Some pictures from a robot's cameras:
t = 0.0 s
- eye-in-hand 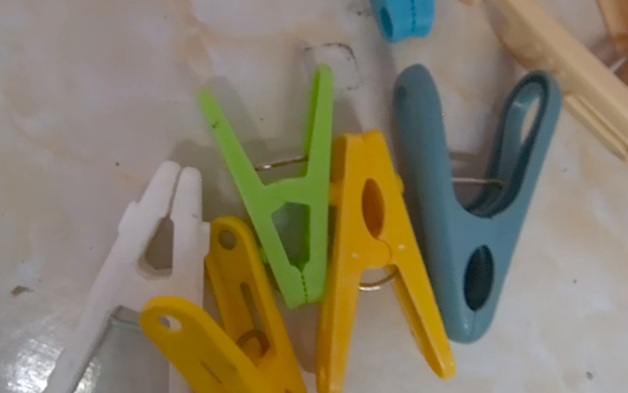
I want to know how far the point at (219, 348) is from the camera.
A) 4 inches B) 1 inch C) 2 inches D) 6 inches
A
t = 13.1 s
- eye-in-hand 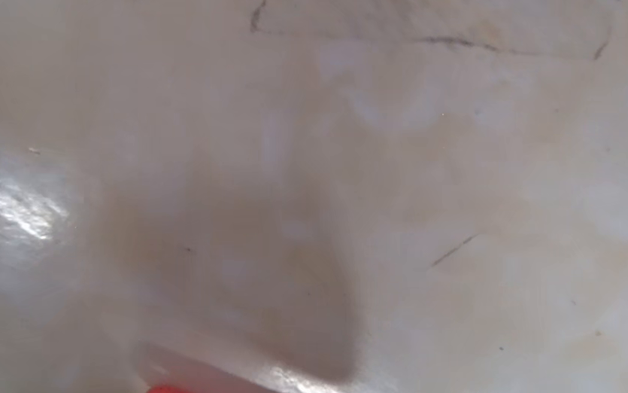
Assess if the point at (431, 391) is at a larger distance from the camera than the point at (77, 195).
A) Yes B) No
A
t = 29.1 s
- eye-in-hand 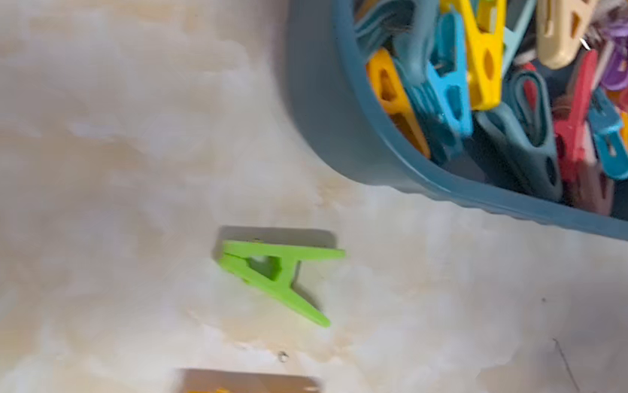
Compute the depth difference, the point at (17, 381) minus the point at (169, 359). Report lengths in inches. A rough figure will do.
-1 inch.
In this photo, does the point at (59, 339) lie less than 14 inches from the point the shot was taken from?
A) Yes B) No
A
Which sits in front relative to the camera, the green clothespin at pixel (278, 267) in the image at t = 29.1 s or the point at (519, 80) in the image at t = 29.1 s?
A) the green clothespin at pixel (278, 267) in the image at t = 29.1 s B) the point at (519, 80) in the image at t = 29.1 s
A
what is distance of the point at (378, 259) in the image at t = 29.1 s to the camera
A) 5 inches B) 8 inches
B
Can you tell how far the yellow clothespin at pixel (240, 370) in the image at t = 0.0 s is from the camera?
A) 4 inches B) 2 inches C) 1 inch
A
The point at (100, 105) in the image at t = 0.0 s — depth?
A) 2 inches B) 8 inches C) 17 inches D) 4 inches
D
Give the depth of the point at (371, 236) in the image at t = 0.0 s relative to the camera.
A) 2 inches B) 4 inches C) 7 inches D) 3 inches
B
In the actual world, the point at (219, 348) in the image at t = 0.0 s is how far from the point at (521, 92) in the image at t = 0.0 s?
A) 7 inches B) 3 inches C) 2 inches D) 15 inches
B
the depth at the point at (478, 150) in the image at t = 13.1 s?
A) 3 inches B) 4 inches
B
